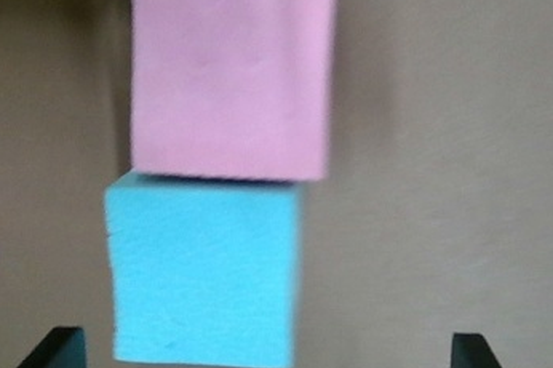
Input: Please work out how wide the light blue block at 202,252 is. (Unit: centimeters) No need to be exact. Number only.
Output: 6
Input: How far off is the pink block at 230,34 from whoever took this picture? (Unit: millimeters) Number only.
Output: 179
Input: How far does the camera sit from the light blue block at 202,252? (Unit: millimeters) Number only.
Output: 185
